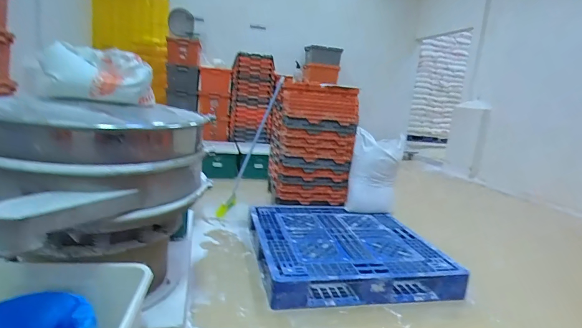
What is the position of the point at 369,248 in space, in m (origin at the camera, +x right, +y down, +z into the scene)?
(0.510, 0.551, 2.301)

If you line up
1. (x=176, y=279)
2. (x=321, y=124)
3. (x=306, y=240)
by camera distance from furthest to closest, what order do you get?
(x=321, y=124) > (x=306, y=240) > (x=176, y=279)

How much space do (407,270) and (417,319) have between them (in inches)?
10.67

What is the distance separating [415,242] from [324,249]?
724 mm

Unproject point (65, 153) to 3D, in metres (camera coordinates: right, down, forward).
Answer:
(-0.693, -0.034, 1.085)

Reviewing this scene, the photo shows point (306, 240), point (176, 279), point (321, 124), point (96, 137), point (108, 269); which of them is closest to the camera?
point (96, 137)

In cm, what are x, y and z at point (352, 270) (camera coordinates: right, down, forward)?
(33.7, 58.4, 194.0)

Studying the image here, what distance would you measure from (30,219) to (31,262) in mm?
360

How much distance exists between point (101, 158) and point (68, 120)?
162 mm

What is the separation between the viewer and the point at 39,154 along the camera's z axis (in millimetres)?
1074

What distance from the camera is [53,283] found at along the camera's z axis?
3.687 ft

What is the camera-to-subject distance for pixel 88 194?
104.3 centimetres

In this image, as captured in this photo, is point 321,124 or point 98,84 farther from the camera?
point 321,124

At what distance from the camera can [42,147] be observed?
1.053 m

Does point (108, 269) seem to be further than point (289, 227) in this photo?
No

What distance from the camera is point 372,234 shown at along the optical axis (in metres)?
2.581

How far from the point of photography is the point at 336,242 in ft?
7.682

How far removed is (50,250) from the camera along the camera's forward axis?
3.775 ft

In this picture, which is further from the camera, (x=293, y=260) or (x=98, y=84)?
(x=293, y=260)

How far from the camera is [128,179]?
1096mm

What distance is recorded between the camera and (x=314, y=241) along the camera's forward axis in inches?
91.44

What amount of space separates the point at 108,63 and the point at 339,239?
1741 millimetres

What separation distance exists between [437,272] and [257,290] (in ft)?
3.435
